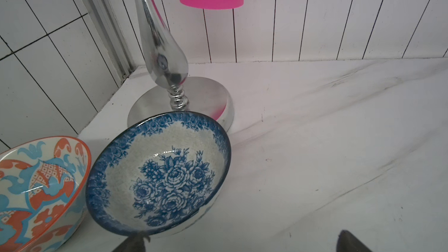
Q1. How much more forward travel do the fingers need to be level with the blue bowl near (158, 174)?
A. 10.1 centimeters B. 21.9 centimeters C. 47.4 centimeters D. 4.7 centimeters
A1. A. 10.1 centimeters

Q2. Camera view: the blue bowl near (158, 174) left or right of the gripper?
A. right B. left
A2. B. left

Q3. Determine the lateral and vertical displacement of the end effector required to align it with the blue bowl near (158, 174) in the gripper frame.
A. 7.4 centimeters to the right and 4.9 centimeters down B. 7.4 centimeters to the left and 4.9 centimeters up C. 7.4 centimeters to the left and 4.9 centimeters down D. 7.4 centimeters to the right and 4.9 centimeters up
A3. C. 7.4 centimeters to the left and 4.9 centimeters down

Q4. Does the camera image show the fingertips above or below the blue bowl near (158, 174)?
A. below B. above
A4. A. below

